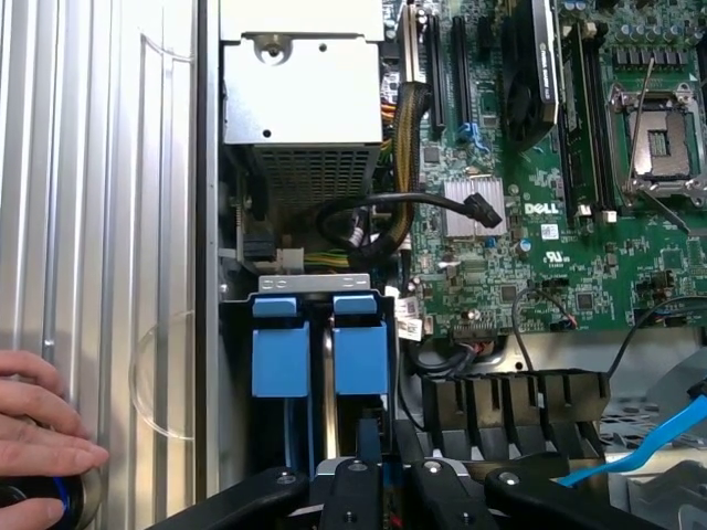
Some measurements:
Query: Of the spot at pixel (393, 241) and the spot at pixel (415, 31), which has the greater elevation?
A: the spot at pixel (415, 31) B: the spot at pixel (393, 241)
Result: B
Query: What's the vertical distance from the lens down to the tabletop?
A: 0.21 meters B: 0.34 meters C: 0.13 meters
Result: B
